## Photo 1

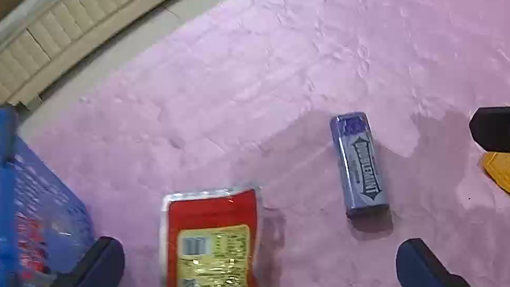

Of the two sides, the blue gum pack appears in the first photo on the right.
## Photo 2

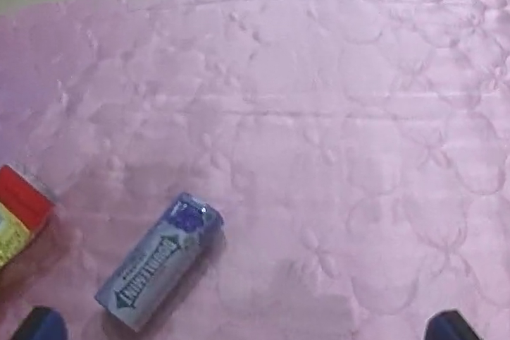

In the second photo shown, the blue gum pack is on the left.
